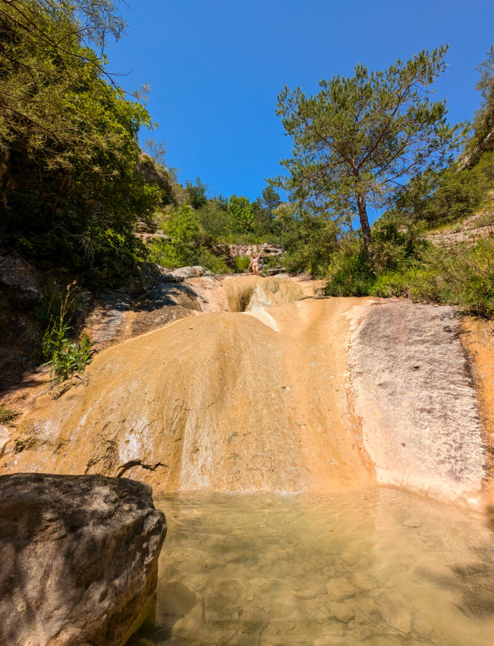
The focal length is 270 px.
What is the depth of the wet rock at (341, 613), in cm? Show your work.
Edges: (329, 603), (353, 619)
Physical size ≈ 21.8 cm
Apparent size = √((353 − 329)² + (619 − 603)²) = 29 px
Distance = focal length × physical size ÷ apparent size = 270 × 21.8 ÷ 29 = 203.0 cm
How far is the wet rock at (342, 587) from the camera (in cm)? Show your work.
Edges: (326, 589), (355, 589)
Physical size ≈ 24.5 cm
Apparent size = 355 − 326 = 29 px
Distance = focal length × physical size ÷ apparent size = 270 × 24.5 ÷ 29 = 228.1 cm
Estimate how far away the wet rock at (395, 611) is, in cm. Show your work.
Edges: (382, 594), (411, 630)
Physical size ≈ 35.2 cm
Apparent size = √((411 − 382)² + (630 − 594)²) = 46 px
Distance = focal length × physical size ÷ apparent size = 270 × 35.2 ÷ 46 = 206.6 cm
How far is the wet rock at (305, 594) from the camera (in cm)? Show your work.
Edges: (294, 595), (319, 593)
Physical size ≈ 20.3 cm
Apparent size = √((319 − 294)² + (595 − 593)²) = 25 px
Distance = focal length × physical size ÷ apparent size = 270 × 20.3 ÷ 25 = 219.2 cm
